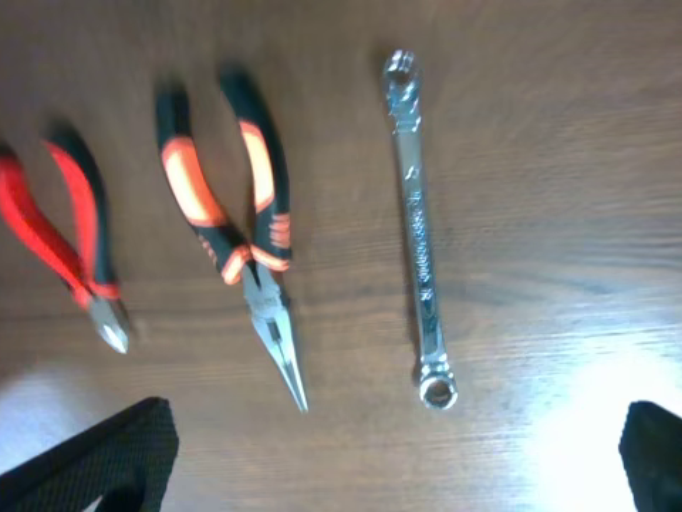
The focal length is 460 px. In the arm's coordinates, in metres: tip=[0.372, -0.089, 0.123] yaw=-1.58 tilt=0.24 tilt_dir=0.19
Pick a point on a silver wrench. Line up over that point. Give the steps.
Silver wrench: at (438, 391)
Where the gripper would land: (412, 272)
Gap right in the image ≈ 0.015 m
Gap up in the image ≈ -0.063 m
Image right, in the arm's axes = (cos(yaw), sin(yaw)) = (cos(-1.58), sin(-1.58)) = (-0.009, -1.000)
Image up, in the arm's axes = (-sin(yaw), cos(yaw)) = (1.000, -0.009)
Move = gap right × image right + gap up × image up = 0.015 × (-0.009, -1.000) + (-0.063) × (1.000, -0.009) = (-0.063, -0.014) m
New position = tip + move = (0.372, -0.089) + (-0.063, -0.014) = (0.309, -0.103) m
Distance to move = √((-0.063)² + (-0.014)²) = 0.065 m
Lined up already (within 0.02 m)? 0.065 ≥ 0.02, so no
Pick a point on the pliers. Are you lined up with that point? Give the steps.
Pliers: at (246, 260)
Where the gripper would land: (412, 272)
Gap right in the image ≈ -0.078 m
Gap up in the image ≈ 0.007 m
Image right, in the arm's axes = (cos(yaw), sin(yaw)) = (cos(-1.58), sin(-1.58)) = (-0.009, -1.000)
Image up, in the arm's axes = (-sin(yaw), cos(yaw)) = (1.000, -0.009)
Move = gap right × image right + gap up × image up = -0.078 × (-0.009, -1.000) + 0.007 × (1.000, -0.009) = (0.008, 0.078) m
New position = tip + move = (0.372, -0.089) + (0.008, 0.078) = (0.380, -0.011) m
Distance to move = √(0.008² + 0.078²) = 0.078 m
Lined up (within 0.02 m)? 0.078 ≥ 0.02, so no
